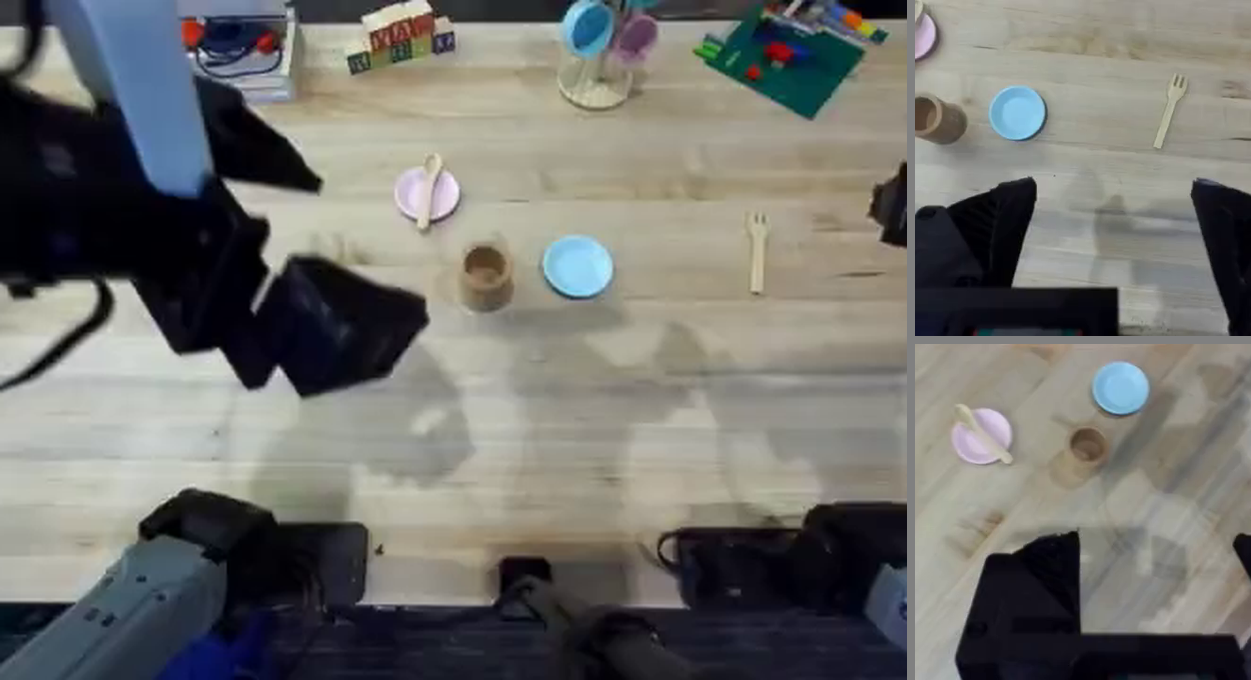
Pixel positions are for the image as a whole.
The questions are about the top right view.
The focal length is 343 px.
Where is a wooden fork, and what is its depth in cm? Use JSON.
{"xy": [1169, 110], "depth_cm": 48.1}
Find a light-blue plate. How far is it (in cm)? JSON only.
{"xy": [1016, 113], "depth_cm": 48.8}
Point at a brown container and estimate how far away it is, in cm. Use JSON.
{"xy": [928, 117], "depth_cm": 47.0}
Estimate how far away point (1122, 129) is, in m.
0.485
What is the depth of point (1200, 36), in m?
0.500
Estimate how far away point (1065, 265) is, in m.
0.464
